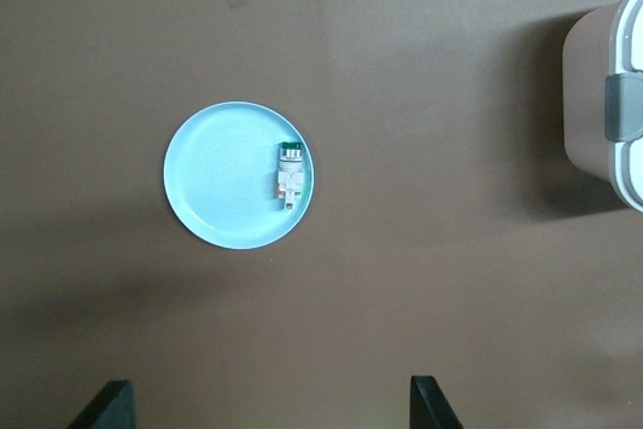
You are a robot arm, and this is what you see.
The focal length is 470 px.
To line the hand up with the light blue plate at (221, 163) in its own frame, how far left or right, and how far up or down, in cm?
Left by 9.4 centimeters and up by 8.5 centimeters
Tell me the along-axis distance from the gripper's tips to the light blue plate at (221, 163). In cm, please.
43.0 centimeters
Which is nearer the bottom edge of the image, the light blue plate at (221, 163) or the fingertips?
The fingertips
